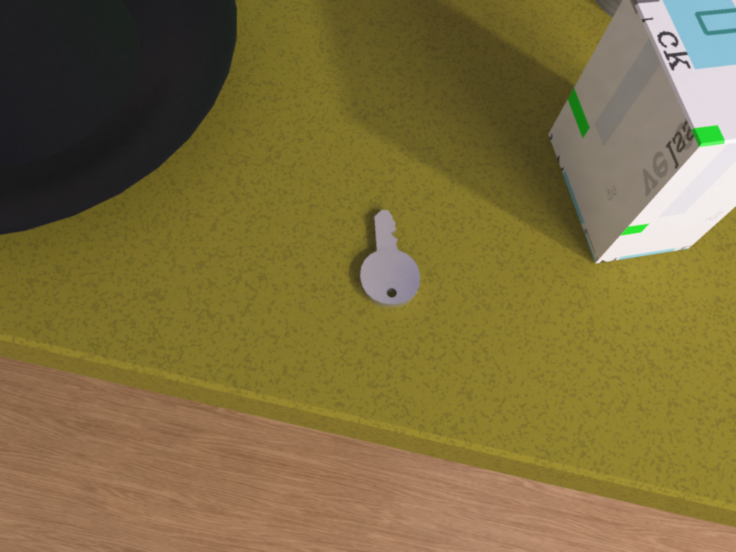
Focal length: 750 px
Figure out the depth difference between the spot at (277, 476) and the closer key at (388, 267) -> 887 millimeters
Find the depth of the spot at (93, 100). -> 311 millimeters
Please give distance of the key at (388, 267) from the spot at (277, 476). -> 956 millimeters
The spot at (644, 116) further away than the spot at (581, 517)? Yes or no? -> No
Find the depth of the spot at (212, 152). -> 311 millimeters
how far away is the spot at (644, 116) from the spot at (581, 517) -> 1075 millimeters
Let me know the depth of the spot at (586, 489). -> 292 millimeters
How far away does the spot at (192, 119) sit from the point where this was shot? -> 288 millimeters
